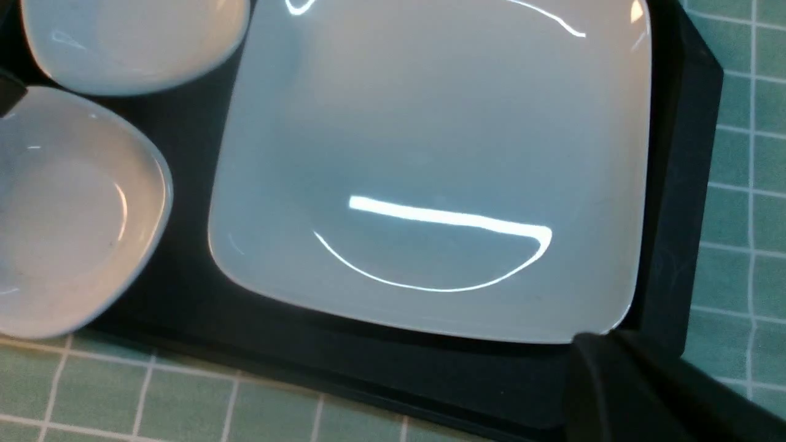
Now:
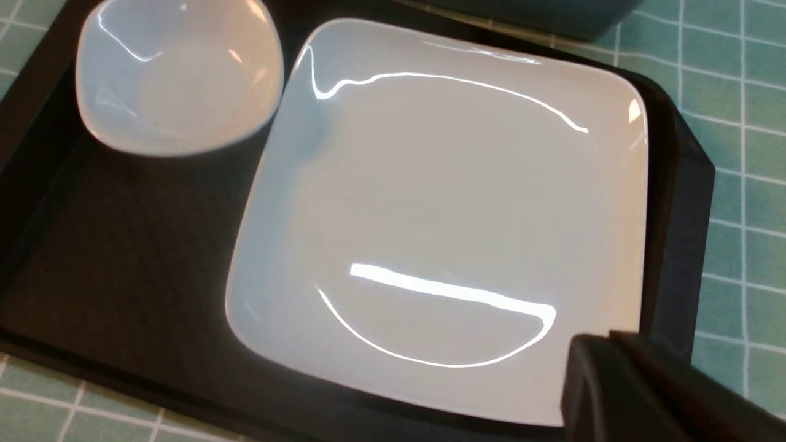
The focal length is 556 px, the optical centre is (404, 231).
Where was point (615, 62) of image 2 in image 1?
out of view
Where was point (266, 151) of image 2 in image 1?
[239, 76]
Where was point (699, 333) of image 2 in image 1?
[703, 243]
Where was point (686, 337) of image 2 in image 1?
[690, 249]
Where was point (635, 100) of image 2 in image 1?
[637, 1]
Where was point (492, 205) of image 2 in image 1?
[484, 123]
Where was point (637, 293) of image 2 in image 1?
[638, 208]
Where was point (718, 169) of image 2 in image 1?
[727, 72]
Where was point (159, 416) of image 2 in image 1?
[153, 356]
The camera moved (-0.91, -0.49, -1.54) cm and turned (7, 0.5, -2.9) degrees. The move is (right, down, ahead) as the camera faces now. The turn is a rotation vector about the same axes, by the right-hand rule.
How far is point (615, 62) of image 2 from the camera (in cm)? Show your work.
Same point in image 1: out of view, so can't triangulate
Depth ≈ 41.4 cm
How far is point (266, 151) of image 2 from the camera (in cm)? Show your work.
Same point in image 1: (239, 76)
Lens distortion: small
With the camera's turn undone = (239, 76) rotated by (-7, -0.5, 2.9) degrees = (244, 139)
Disparity in x = 244 - 266 = -22 px
Pixels from centre = 244 - 404 = -160 px
Depth = (focal length * move right - pixels from centre * move ahead) / disparity = (556 * (-0.91) - (-160) * (-1.54)) / (-22) = (-505.96 - 246.4) / (-22) = -752.36 / (-22) = 34.2 cm
